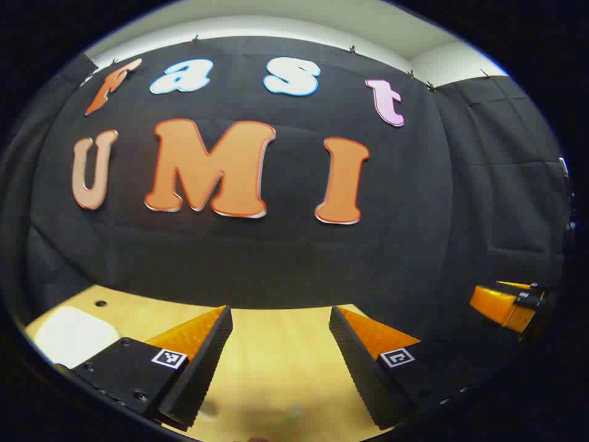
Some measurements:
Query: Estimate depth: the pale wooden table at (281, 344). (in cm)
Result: The depth is 47.2 centimeters.
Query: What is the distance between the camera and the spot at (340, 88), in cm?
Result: That's 54.5 centimeters.
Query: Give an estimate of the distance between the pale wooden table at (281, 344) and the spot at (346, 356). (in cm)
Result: Close to 49.8 centimeters.
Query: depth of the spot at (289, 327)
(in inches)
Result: It's about 22.5 inches away.
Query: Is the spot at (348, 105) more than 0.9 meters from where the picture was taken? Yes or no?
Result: no
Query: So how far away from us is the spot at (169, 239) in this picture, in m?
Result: Somewhere near 0.553 meters.
